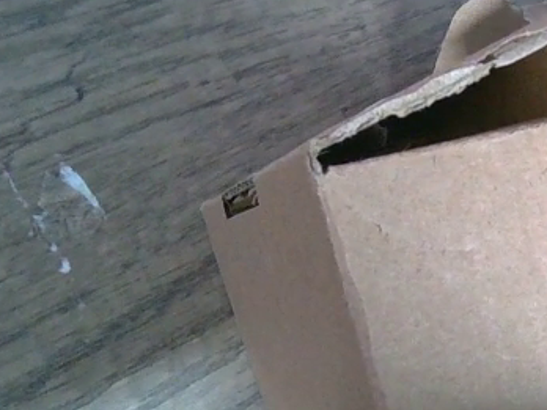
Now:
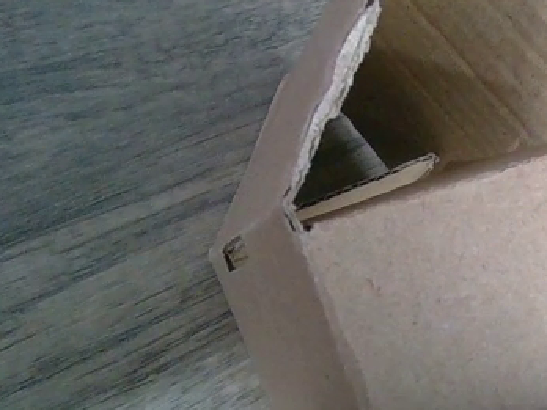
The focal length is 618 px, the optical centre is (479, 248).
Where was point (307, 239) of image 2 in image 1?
moved
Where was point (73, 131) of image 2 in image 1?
out of view
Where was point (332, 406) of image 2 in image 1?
moved
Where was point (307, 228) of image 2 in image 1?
moved
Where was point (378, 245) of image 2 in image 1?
moved
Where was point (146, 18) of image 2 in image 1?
out of view
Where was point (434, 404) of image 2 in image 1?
moved
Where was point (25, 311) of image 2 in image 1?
out of view
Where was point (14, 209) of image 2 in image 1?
out of view
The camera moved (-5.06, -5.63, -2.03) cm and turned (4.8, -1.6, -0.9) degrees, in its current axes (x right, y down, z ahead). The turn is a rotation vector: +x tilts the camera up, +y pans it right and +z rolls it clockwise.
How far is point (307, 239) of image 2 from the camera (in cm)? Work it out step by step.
Match in image 1: it moved, so can't triangulate
Depth ~ 7.2 cm
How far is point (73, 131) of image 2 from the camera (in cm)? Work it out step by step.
Match in image 1: out of view, so can't triangulate
Depth ~ 13.5 cm
